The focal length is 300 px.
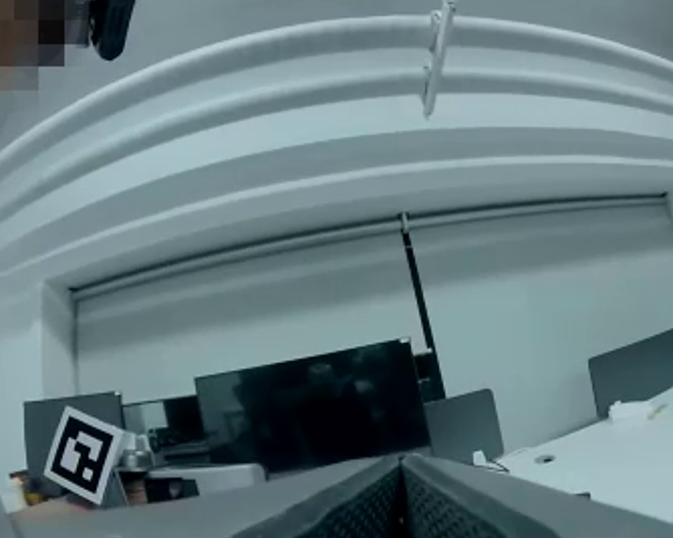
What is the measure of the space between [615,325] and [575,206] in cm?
66.1

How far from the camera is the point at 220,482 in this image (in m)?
0.223

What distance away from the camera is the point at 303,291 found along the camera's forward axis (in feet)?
4.383

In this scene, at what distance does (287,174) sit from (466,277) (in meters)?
0.896

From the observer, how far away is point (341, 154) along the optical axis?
48.85 inches

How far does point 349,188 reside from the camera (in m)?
1.233

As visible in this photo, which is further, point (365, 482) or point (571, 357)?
point (571, 357)

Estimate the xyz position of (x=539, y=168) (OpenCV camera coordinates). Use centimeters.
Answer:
(89.6, -49.0, 117.5)

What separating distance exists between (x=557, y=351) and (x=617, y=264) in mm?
638

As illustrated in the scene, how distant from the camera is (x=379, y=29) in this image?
2.506 ft

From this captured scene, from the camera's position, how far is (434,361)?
1166mm

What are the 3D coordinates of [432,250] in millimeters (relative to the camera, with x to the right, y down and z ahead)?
(424, -87, 1320)

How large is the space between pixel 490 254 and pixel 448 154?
498 mm

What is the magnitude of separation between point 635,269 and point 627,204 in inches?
16.13

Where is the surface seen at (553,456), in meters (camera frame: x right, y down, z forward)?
(0.645, 0.573, 0.670)

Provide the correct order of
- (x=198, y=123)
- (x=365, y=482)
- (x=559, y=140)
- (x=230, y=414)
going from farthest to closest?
(x=559, y=140), (x=198, y=123), (x=230, y=414), (x=365, y=482)

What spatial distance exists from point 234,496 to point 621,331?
175.2cm

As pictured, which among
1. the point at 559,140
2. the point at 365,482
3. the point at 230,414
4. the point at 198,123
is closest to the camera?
the point at 365,482

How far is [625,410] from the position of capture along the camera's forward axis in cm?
69.5

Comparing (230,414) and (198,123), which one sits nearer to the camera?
(230,414)

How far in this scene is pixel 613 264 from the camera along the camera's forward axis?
46.52 inches

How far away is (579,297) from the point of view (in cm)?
115.9
